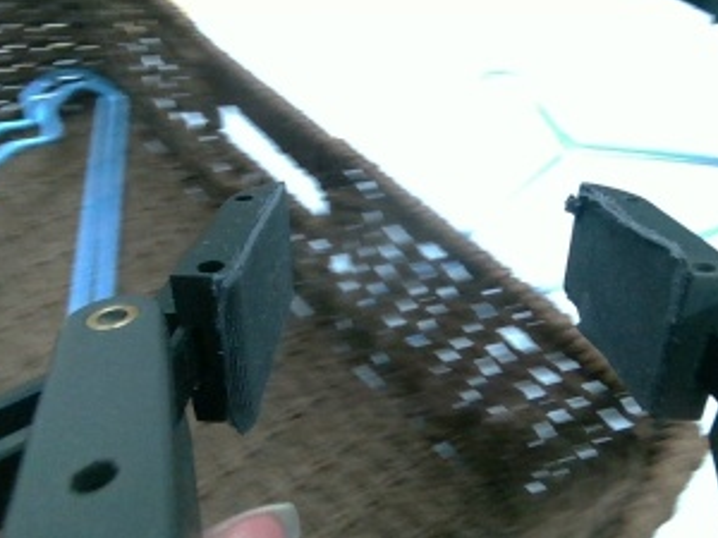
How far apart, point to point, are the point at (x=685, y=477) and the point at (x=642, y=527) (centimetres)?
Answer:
1.9cm
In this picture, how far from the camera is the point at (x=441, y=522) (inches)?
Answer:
8.6in
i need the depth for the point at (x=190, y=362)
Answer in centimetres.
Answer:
8.0cm
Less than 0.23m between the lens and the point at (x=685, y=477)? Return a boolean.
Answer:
true
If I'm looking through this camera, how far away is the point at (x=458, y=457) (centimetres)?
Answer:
23.1cm
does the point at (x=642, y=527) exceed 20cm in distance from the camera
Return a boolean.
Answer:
false
